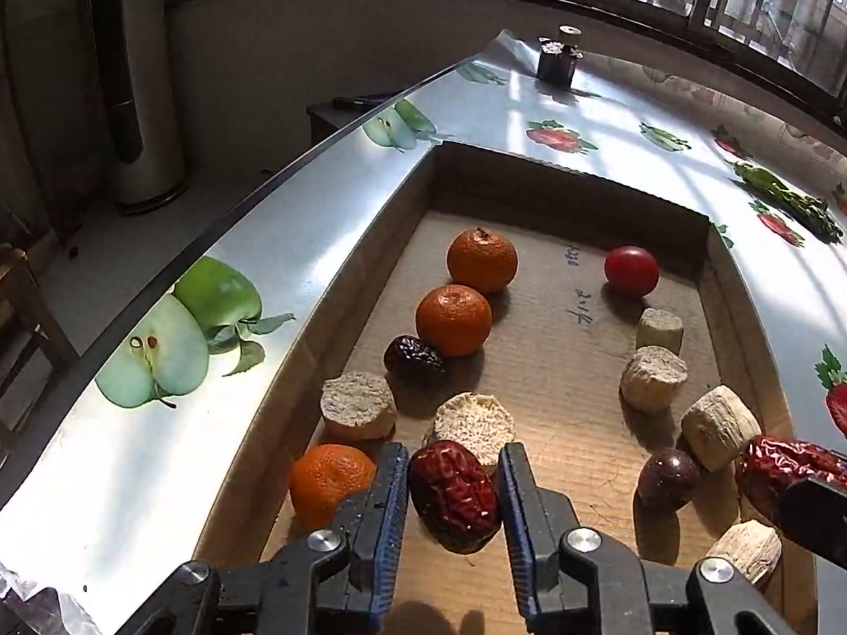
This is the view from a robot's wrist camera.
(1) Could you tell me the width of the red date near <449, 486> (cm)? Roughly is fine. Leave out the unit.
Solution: 2
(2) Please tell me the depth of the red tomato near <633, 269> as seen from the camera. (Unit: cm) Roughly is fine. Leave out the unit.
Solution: 23
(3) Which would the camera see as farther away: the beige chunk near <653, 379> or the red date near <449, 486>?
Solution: beige chunk
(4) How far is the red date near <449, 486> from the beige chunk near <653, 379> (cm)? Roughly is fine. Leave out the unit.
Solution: 11
